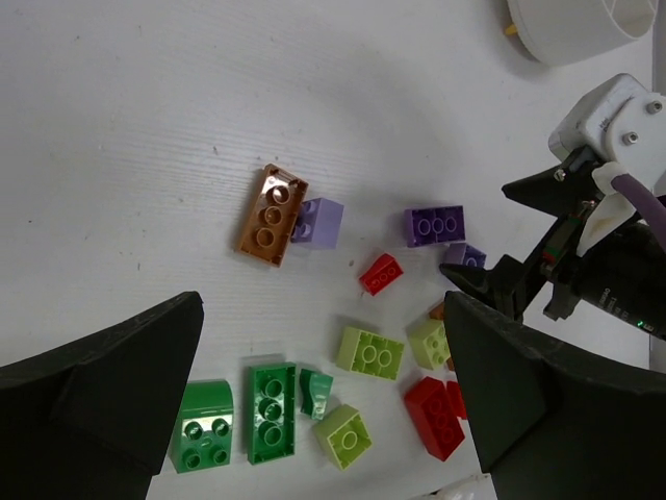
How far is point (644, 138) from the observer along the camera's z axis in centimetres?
17.8

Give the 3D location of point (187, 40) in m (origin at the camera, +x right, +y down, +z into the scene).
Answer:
(-0.094, -0.137, 0.257)

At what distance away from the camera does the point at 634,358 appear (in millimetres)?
600

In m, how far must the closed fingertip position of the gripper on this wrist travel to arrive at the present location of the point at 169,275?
0.140

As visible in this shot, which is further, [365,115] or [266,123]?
[365,115]

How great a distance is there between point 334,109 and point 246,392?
0.716ft

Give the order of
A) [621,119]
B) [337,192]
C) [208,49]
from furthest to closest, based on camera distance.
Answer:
[337,192], [208,49], [621,119]

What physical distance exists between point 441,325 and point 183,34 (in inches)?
11.58

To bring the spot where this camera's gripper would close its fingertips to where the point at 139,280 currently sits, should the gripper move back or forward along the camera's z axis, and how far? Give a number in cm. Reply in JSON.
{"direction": "forward", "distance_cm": 9.2}

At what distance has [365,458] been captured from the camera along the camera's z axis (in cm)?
33.1

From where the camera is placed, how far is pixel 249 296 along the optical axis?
279 mm

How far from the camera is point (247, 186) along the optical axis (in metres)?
0.278

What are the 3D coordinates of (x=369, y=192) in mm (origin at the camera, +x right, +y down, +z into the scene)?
(28, -52, 334)

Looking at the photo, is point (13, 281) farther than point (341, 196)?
No

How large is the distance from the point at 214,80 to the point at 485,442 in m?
0.258

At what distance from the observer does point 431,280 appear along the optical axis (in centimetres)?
37.2

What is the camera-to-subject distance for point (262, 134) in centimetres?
28.4

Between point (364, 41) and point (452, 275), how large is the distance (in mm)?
203

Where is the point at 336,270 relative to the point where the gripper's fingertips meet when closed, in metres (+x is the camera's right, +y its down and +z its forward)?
(0.006, -0.005, 0.167)

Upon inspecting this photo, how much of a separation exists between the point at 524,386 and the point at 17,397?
0.095m

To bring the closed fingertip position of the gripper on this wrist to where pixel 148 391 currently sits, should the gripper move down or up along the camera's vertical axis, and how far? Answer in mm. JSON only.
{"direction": "down", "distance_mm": 20}

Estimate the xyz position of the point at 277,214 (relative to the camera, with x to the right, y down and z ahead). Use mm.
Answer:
(-41, -29, 282)

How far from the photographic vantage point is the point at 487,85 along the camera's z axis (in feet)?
1.365

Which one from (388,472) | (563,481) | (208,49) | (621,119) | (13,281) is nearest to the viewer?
(563,481)

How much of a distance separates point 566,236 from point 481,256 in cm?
15.6

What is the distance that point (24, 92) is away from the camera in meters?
0.212

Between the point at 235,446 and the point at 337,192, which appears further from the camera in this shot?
the point at 337,192
